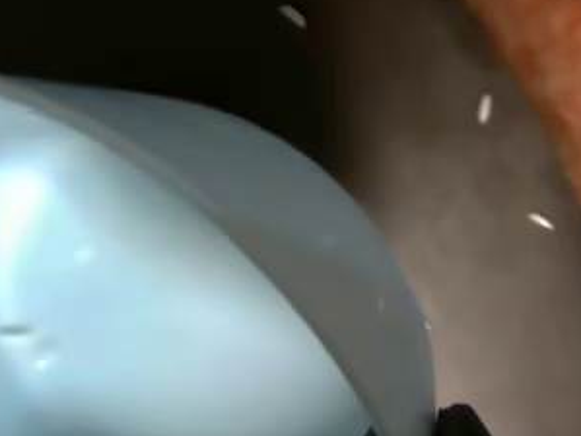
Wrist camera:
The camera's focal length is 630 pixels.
<question>Quick one: depth of the spot at pixel (32,146) (inches)? Number only.</question>
<answer>5.2</answer>
<question>Locate the light-blue bowl with one point.</question>
<answer>(49,310)</answer>
